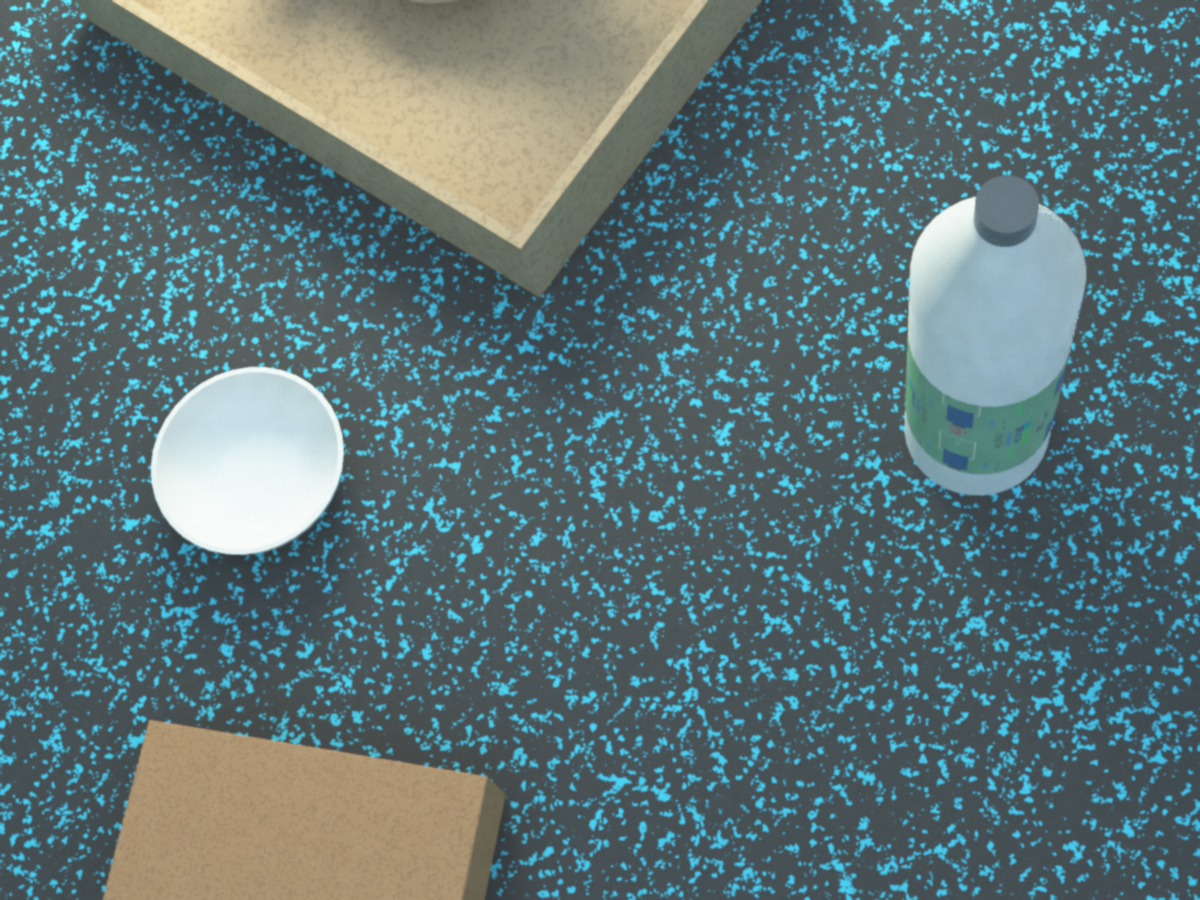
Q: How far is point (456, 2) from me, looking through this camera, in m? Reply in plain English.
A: Depth: 1.39 meters.
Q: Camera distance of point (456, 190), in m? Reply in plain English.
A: Its depth is about 1.34 meters.
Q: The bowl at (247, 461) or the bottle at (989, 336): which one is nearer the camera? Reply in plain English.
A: It looks like the bottle is nearer.
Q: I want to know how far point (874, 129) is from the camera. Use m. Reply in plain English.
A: Maybe 1.32 meters.
